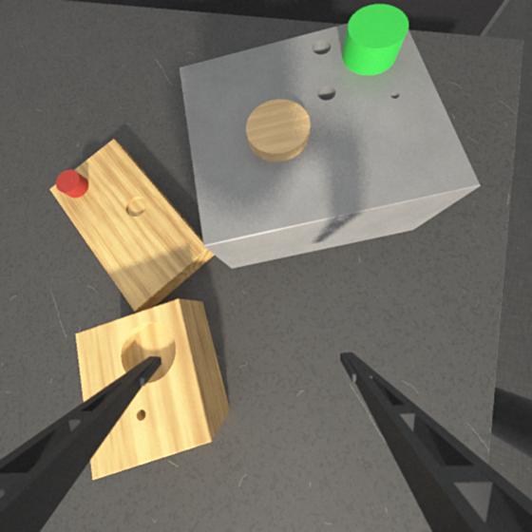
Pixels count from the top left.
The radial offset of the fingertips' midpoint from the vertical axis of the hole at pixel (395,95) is 17.8 centimetres.
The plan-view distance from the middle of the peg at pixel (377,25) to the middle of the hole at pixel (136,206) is 20.1 centimetres.
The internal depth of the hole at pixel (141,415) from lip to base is 0.5 centimetres.
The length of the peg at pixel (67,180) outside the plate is 1.0 centimetres.
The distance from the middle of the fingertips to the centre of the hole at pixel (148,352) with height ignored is 7.1 centimetres.
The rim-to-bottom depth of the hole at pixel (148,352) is 1.0 centimetres.
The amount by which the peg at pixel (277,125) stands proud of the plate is 0.7 centimetres.
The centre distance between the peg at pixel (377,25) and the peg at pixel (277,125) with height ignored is 8.3 centimetres.
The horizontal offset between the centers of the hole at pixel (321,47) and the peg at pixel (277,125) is 7.3 centimetres.
